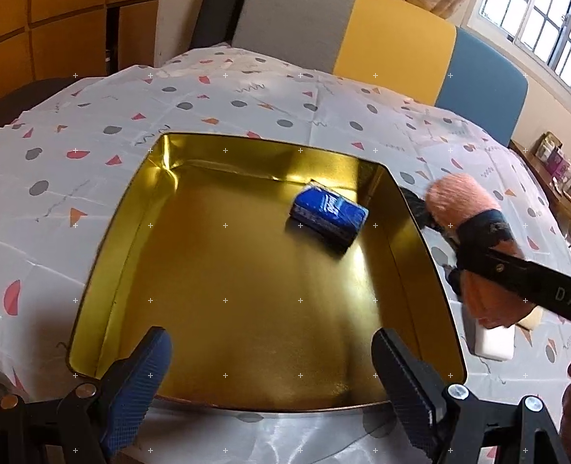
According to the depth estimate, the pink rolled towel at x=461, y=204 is 19 centimetres from the camera.
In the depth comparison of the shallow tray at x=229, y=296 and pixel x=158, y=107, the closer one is the shallow tray at x=229, y=296.
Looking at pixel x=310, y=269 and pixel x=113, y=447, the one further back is pixel x=310, y=269.
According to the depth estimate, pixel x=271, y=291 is 26 centimetres from the camera.
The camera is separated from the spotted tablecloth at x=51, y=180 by 29 centimetres.
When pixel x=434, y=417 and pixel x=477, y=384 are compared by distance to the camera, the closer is pixel x=434, y=417.
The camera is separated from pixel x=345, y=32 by 84 centimetres.
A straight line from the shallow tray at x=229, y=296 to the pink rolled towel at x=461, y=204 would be 20 centimetres long.
